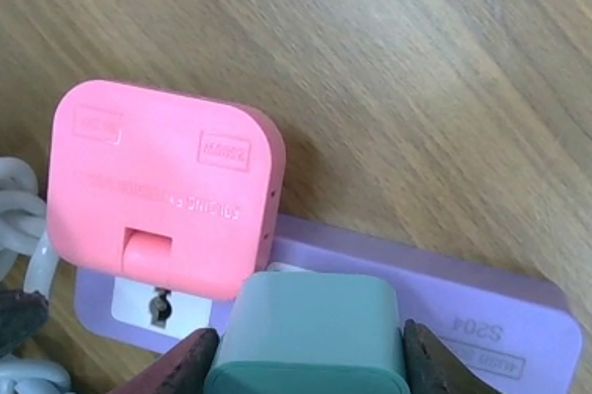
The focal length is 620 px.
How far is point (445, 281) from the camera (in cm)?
17.7
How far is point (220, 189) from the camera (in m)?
0.17
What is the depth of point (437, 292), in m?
0.18
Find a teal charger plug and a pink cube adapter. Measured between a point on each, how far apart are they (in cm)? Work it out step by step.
Teal charger plug: at (306, 388), depth ≈ 12.3 cm
Pink cube adapter: at (164, 187), depth ≈ 17.2 cm
Difference in the image plane ≈ 6.2 cm
Depth difference = 17.2 − 12.3 = 4.9 cm
Straight-line distance = √(difference in the image plane² + depth difference²) = √(6.2² + 4.9²) = 7.9 cm
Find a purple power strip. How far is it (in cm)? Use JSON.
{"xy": [503, 321], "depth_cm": 17.7}
